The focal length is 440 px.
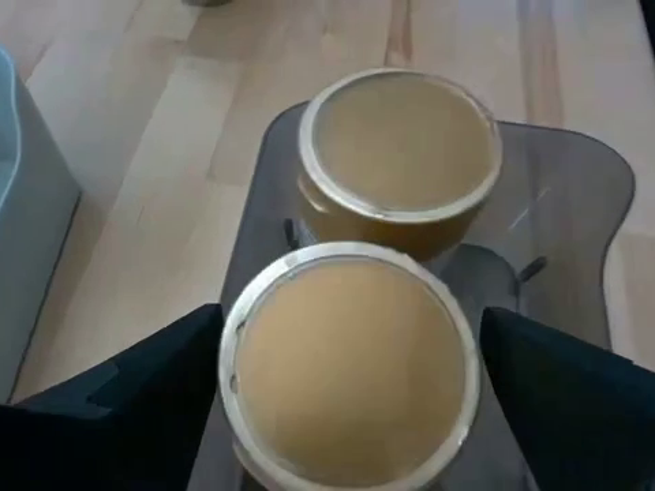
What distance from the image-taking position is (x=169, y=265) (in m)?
0.233

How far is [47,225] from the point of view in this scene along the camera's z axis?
20.6 cm

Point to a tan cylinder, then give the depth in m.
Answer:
[341,396], 0.091 m

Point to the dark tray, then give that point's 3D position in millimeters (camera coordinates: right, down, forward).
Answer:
(571, 177), at (148, -41, 277)

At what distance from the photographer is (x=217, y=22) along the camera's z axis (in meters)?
0.325

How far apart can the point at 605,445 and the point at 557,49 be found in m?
0.339

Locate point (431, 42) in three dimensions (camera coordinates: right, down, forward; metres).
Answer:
(0.076, -0.148, 0.328)

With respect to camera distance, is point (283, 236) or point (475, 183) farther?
point (283, 236)

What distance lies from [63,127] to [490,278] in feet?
0.897

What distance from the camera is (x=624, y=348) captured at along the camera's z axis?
0.750 ft

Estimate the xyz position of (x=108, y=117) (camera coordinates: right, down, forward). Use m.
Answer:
(-0.142, -0.083, 0.277)

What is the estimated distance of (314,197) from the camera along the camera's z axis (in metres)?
0.119

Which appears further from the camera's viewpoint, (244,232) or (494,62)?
(494,62)

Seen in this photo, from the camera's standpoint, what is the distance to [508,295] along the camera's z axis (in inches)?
9.30

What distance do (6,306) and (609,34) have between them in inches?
16.85

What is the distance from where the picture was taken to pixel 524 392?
3.51 inches

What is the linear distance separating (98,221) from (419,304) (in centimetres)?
20.8

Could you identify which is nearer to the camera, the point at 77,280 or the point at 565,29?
the point at 77,280

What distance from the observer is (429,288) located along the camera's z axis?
102 mm
